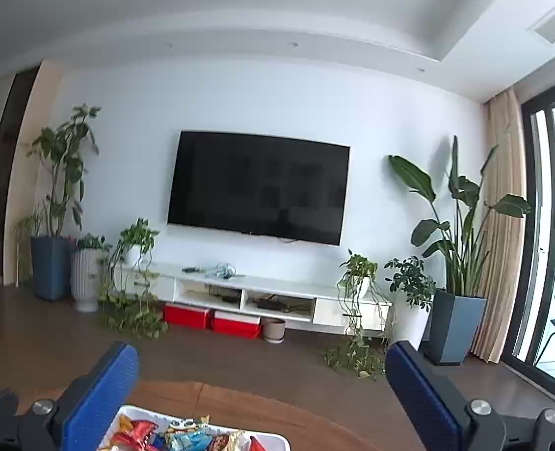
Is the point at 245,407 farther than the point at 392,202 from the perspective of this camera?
No

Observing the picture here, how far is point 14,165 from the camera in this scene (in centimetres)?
197.3

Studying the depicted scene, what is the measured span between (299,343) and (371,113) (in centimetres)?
190.9

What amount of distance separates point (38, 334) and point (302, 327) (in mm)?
1960

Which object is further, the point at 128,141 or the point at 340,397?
the point at 128,141

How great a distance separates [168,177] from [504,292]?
2.823 m

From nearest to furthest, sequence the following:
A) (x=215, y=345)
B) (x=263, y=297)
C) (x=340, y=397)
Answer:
(x=340, y=397)
(x=215, y=345)
(x=263, y=297)

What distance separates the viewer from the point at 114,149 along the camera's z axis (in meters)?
2.276

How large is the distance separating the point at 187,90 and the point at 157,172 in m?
0.765

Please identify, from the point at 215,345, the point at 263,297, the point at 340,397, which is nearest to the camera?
the point at 340,397

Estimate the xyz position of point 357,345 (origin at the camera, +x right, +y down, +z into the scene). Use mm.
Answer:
(534, 767, 1799)

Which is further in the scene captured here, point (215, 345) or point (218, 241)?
point (218, 241)

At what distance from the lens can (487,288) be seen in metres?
1.955

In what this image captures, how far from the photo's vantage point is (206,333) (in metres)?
1.996

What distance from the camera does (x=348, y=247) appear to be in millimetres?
2202

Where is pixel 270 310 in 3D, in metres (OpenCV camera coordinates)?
(-0.045, 0.588, 2.030)

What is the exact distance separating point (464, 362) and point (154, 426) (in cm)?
239.1

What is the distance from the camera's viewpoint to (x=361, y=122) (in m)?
2.289

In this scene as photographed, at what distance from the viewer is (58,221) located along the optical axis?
208.7 cm

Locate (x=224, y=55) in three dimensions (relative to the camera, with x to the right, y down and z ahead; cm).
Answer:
(-43.9, -152.5, 234.6)

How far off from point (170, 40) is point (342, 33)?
141.8 centimetres

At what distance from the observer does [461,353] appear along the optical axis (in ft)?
5.882

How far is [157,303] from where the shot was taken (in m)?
2.061
